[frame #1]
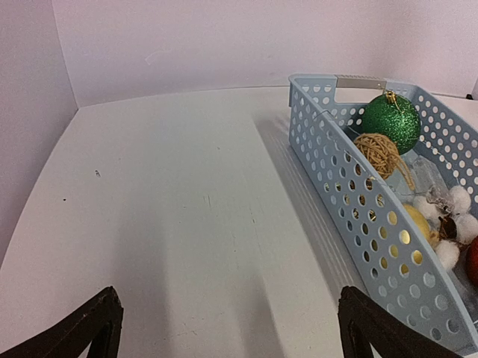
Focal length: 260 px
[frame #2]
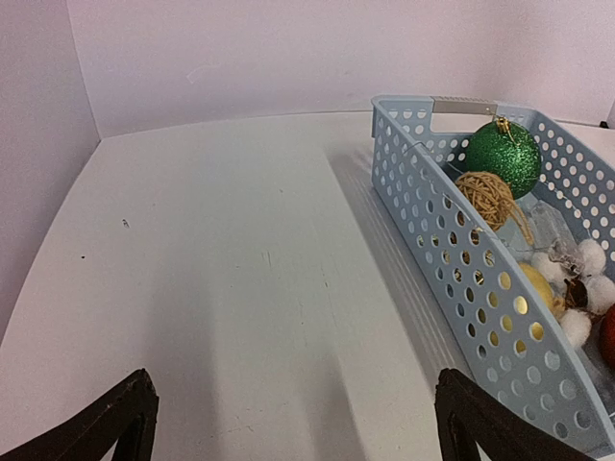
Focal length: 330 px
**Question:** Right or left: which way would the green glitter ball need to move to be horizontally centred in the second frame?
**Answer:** left

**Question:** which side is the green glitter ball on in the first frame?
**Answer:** right

